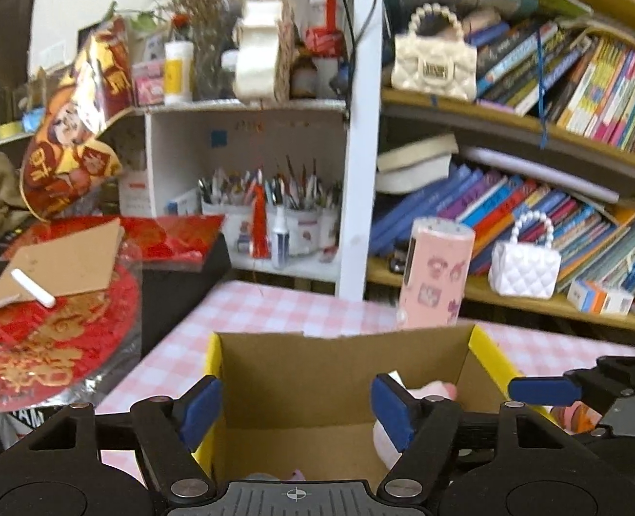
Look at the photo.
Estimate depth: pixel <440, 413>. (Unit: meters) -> Approximately 0.087 meters.
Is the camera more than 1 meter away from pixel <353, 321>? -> no
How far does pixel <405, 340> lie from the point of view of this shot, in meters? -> 0.296 meters.
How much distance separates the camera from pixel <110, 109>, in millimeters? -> 570 millimeters.
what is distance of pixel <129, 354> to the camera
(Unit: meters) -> It's about 0.388 meters away.
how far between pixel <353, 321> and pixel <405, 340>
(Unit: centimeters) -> Roughly 22.3 centimeters in a straight line.
